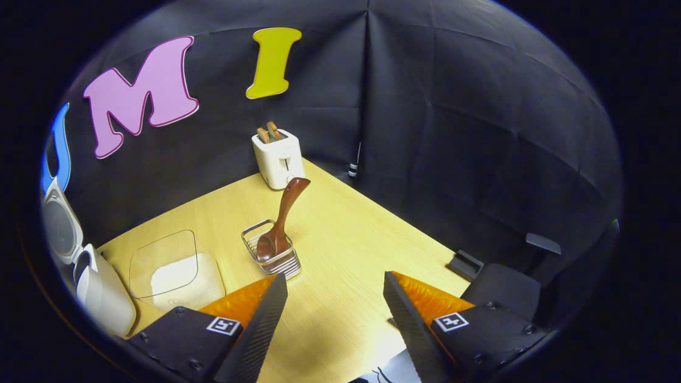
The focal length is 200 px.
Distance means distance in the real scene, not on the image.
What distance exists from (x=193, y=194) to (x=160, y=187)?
14.3 cm

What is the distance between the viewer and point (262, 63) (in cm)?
45.4

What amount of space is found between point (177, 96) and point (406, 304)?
2.079 ft

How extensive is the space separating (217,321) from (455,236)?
78.2 centimetres

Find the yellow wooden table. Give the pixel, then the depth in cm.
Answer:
[350, 231], 44.4 cm

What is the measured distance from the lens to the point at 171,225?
461mm

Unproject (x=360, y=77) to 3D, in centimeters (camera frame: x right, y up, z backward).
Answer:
(8.8, 51.0, -65.7)

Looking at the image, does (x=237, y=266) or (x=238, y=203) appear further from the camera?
(x=238, y=203)

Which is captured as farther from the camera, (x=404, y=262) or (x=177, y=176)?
(x=177, y=176)

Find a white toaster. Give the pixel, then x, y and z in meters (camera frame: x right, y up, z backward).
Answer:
[278, 159], at (-0.182, 0.110, -0.556)

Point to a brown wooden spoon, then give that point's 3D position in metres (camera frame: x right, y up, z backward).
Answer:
[282, 216], at (-0.094, -0.046, -0.306)

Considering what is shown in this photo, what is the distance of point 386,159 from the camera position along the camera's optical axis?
74.1 centimetres

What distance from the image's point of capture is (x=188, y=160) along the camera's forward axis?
49.0cm

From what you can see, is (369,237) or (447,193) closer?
(369,237)

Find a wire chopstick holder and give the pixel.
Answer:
(272,260)

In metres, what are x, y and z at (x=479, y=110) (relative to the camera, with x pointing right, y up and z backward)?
(0.416, 0.272, -0.427)

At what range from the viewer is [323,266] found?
1.189 feet

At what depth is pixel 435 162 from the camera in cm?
61.1

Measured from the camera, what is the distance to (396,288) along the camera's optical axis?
0.113 metres

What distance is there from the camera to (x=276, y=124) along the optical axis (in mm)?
677

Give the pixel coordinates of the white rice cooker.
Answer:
[105,295]

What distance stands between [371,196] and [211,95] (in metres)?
0.763
